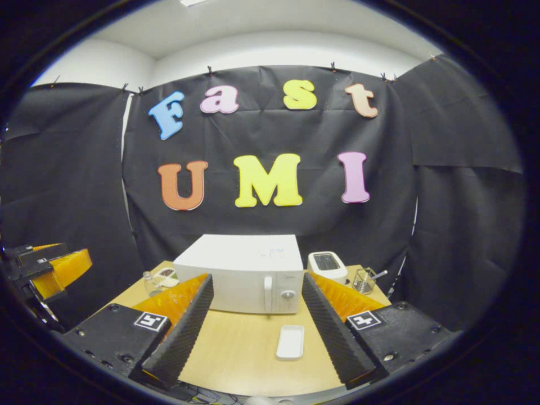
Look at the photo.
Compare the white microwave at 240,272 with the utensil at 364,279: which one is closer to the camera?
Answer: The white microwave
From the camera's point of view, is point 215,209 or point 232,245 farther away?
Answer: Point 215,209
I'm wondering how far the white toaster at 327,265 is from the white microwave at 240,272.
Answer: 34.6 centimetres
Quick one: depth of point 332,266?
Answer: 61.4 centimetres
